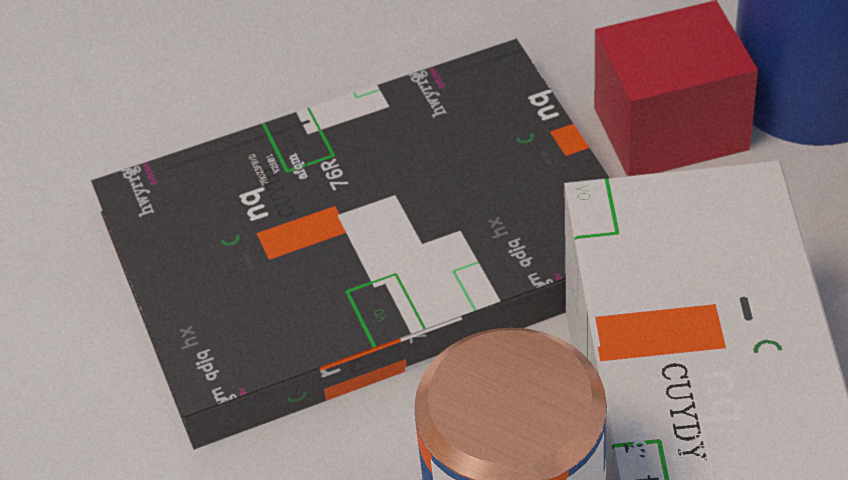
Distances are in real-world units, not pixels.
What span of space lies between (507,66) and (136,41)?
172mm

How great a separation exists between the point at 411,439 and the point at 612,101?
165mm

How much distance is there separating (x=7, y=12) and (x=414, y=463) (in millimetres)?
314

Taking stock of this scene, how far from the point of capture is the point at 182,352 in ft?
2.146

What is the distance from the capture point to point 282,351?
2.136 feet

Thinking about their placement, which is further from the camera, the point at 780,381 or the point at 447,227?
the point at 447,227

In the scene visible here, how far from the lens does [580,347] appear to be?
2.061 ft

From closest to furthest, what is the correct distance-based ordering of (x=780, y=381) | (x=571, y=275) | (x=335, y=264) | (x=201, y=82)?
(x=780, y=381)
(x=571, y=275)
(x=335, y=264)
(x=201, y=82)

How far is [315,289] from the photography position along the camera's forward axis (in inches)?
26.35

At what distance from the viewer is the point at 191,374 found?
0.647 meters

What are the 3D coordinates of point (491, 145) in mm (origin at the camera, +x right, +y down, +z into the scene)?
(27, -38, 712)

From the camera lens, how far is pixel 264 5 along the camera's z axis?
0.805m

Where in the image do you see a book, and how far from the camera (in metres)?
[349, 238], 0.685 metres

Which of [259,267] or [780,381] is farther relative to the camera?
[259,267]

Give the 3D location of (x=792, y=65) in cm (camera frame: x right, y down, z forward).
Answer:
(14.4, -6.8, 69.8)

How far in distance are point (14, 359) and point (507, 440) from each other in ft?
0.882

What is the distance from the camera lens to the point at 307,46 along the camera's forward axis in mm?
786

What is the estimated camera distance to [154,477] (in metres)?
0.643
